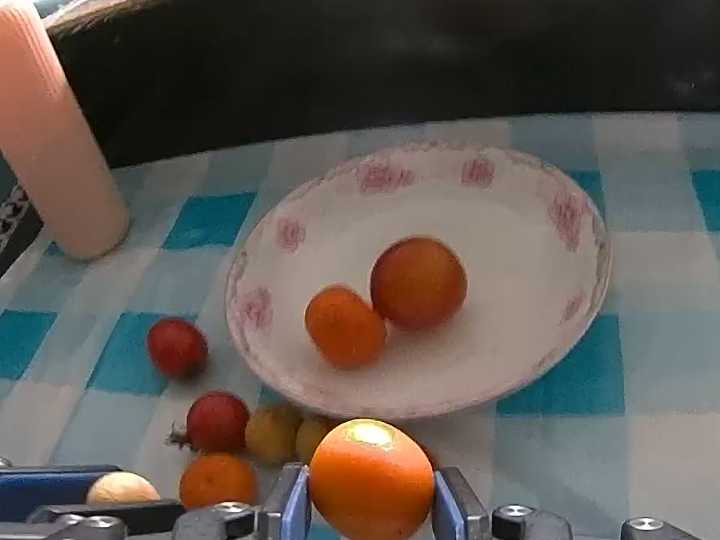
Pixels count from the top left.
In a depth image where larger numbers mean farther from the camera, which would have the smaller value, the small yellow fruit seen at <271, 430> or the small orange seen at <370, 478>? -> The small orange.
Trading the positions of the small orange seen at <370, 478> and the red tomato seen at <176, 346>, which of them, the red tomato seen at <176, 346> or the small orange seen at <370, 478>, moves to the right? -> The red tomato.
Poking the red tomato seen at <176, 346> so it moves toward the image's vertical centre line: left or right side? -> Left.
